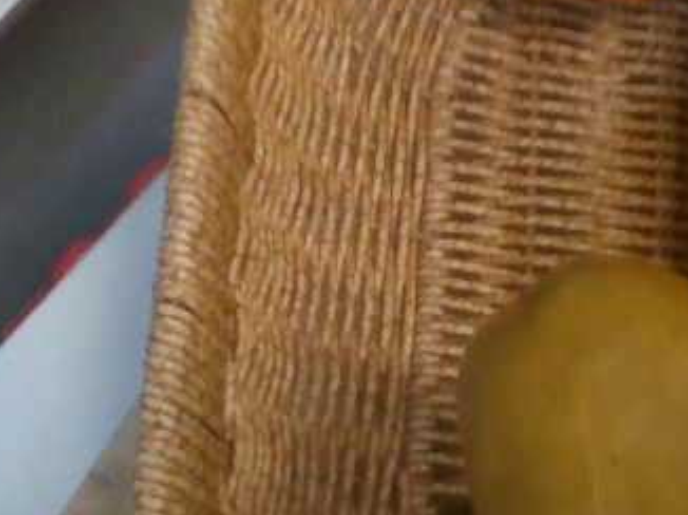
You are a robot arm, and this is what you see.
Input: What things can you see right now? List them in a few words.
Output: Wicker basket, rounded yellowish object, white surface with red edge
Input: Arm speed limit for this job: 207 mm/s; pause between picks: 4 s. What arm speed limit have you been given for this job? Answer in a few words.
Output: 207 mm/s
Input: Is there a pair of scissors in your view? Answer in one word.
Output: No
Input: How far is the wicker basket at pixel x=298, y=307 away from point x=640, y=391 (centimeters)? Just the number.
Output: 15.3
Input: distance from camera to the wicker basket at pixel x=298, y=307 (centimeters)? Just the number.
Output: 30.3
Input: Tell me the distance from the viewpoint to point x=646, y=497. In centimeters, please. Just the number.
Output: 14.8
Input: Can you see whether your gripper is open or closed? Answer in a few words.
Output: No, gripper not in view
